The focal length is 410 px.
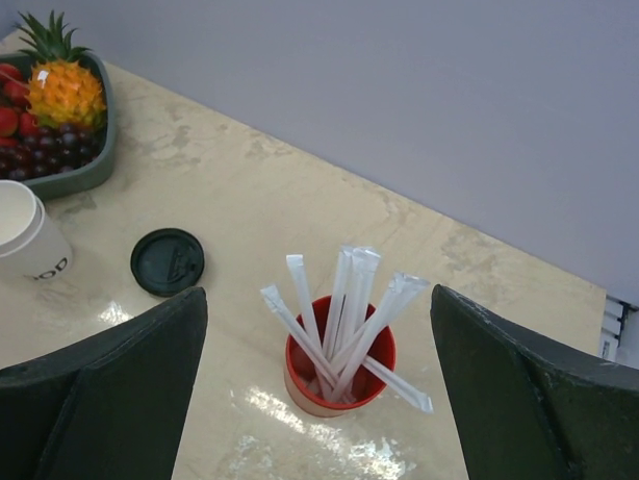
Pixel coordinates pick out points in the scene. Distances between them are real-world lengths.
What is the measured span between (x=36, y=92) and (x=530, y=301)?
76.2cm

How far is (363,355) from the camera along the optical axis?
413 mm

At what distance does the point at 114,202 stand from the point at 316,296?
0.330 meters

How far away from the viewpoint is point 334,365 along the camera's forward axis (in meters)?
0.437

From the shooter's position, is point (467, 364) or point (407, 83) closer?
point (467, 364)

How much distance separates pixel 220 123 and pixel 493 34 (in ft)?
1.459

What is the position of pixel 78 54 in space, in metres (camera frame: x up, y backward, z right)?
(0.286, -0.631, -0.372)

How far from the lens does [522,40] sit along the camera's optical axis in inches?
15.76

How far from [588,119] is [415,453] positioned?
1.395 ft

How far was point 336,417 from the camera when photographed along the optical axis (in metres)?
0.497

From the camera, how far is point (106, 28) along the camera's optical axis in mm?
668

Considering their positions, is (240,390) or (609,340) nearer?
(240,390)

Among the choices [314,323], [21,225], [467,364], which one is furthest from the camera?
[21,225]

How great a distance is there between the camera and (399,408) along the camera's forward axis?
0.508m

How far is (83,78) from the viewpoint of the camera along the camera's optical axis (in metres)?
0.590

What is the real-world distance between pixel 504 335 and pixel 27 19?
2.500ft

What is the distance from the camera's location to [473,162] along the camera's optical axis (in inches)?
21.44

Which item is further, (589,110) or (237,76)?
(237,76)

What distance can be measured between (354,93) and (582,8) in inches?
10.40

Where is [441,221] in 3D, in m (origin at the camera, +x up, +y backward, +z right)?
(0.029, -0.641, 0.192)

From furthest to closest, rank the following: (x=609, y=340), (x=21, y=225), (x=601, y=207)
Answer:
1. (x=609, y=340)
2. (x=601, y=207)
3. (x=21, y=225)

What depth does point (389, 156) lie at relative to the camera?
0.605 meters

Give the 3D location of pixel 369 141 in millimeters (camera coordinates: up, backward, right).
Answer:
(144, -600, 74)
